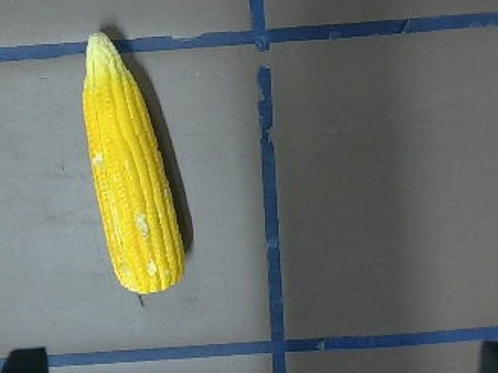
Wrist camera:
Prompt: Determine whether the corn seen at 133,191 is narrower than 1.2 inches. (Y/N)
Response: N.

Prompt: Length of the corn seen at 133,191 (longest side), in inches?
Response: 7.5 inches.

